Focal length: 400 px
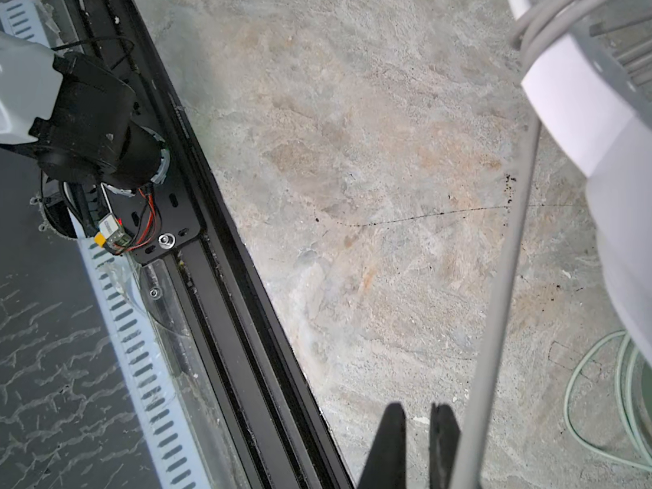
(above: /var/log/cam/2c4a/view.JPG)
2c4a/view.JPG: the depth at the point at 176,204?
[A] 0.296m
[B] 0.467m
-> [B]
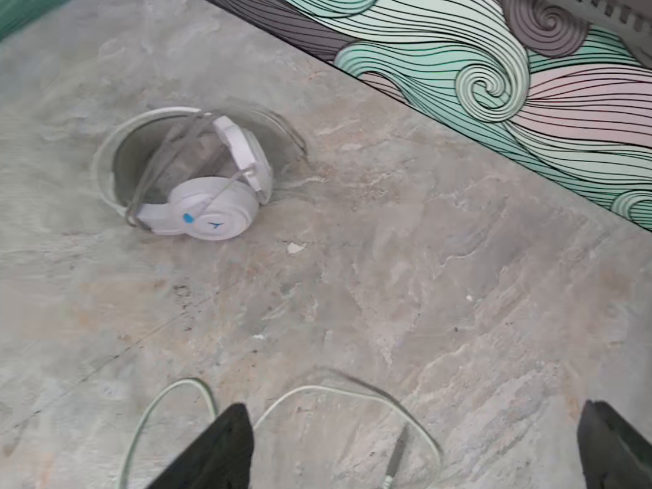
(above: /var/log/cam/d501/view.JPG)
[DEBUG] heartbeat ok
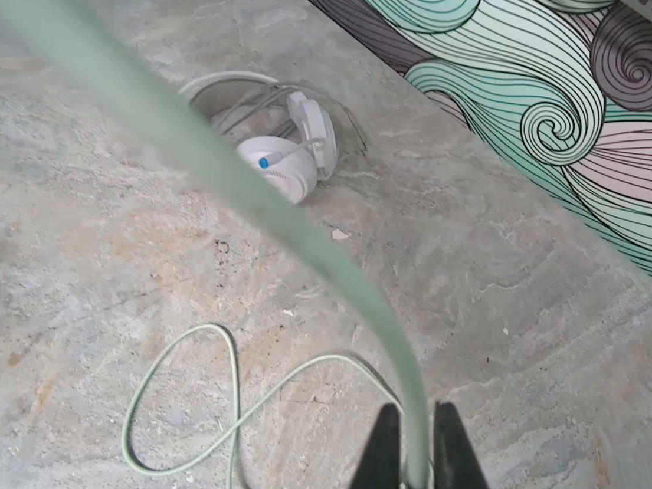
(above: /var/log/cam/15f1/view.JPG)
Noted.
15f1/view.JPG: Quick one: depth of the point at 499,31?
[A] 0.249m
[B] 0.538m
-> [B]
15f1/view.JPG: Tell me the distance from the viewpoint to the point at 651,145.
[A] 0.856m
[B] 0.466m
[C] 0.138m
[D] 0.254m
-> [B]
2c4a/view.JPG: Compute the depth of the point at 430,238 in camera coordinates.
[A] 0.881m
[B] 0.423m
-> [B]
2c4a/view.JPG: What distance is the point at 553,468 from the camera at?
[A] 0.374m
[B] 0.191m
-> [A]
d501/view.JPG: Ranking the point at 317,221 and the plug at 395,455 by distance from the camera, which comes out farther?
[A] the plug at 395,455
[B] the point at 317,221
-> [B]
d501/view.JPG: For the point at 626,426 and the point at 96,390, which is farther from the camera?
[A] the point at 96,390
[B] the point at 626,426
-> [A]
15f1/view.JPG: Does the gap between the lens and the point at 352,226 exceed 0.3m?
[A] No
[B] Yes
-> [B]
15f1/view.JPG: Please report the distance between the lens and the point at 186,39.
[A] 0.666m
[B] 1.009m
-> [A]
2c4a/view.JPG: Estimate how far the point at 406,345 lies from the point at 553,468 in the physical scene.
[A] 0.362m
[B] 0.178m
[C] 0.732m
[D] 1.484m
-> [B]
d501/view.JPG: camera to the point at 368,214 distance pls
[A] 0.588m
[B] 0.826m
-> [A]
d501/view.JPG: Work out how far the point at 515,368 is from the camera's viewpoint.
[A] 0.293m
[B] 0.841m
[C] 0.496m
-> [C]
